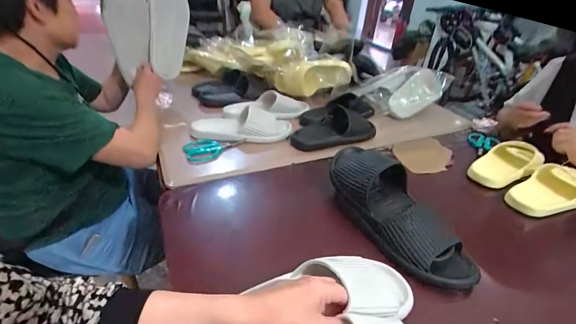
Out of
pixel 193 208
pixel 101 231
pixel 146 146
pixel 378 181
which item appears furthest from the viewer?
pixel 101 231

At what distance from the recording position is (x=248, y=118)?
79.1 cm

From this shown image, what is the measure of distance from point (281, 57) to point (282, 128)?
9.87 inches

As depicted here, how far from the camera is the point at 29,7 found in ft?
1.94

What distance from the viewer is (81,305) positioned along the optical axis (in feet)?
1.00

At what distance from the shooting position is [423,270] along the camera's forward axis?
47.3 cm

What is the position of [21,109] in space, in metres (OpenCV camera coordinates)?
(-0.487, -0.097, 0.556)

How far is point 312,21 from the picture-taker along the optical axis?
5.145ft

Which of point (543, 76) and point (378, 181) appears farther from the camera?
point (543, 76)

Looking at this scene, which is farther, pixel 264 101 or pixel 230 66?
pixel 230 66

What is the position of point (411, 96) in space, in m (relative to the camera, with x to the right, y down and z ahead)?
(0.421, -0.225, 1.040)

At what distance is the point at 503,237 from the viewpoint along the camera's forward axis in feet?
2.00

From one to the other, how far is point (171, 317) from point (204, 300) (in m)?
0.04

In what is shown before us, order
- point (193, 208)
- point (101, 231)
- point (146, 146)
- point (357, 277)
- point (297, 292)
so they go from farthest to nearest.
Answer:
1. point (101, 231)
2. point (146, 146)
3. point (193, 208)
4. point (357, 277)
5. point (297, 292)

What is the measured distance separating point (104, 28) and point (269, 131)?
532 mm

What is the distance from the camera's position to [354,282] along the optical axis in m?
0.40

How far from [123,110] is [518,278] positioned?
1.11m

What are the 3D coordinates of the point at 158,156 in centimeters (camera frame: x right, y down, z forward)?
(-29.9, -1.2, 70.5)

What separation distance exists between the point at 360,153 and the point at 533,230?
392mm

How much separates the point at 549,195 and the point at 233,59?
0.93m

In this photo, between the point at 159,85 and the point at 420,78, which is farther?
the point at 420,78

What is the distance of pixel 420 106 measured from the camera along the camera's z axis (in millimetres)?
1066

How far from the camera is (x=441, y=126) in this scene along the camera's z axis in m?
1.08
